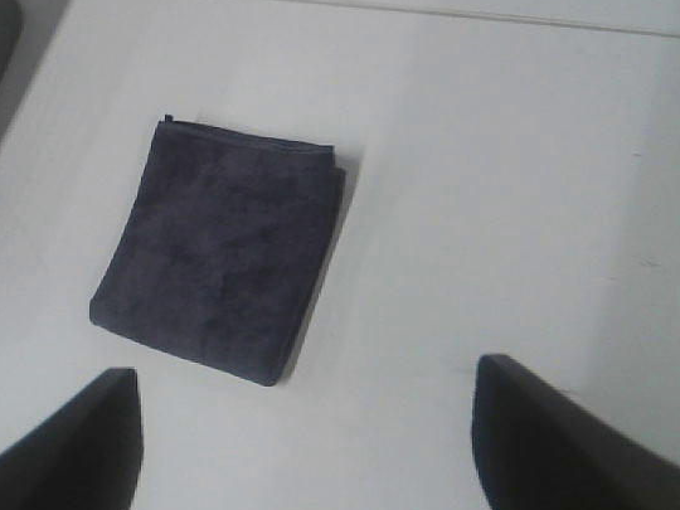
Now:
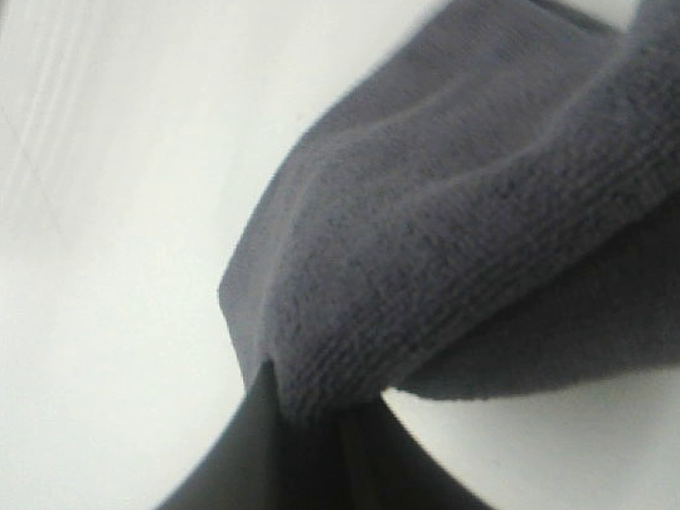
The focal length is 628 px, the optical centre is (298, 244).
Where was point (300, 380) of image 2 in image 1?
moved
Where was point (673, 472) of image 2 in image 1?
[381, 308]
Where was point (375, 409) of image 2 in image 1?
on the gripper
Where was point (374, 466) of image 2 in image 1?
on the gripper
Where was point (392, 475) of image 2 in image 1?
on the gripper
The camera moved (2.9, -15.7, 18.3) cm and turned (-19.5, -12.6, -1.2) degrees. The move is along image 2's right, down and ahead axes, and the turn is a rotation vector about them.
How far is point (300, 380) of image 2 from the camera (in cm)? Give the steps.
In image 1: it moved, so can't triangulate
Depth by eye ≈ 9.4 cm
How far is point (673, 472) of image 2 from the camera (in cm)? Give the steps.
In image 1: (381, 308)
Lens distortion: small
Corrected for the turn = (381, 308) rotated by (19.5, 12.6, 1.2) degrees = (534, 91)
Disparity in y = 91 − 472 = -381 px
Pixels from centre = 91 − 244 = -153 px
Depth = (focal length × move down − pixels from centre × move ahead) ÷ disparity = (628 × (-15.7) − (-153) × 18.3) ÷ (-381) = (-9859.6 − (-2799.9)) ÷ (-381) = -7059.7 ÷ (-381) = 18.5 cm
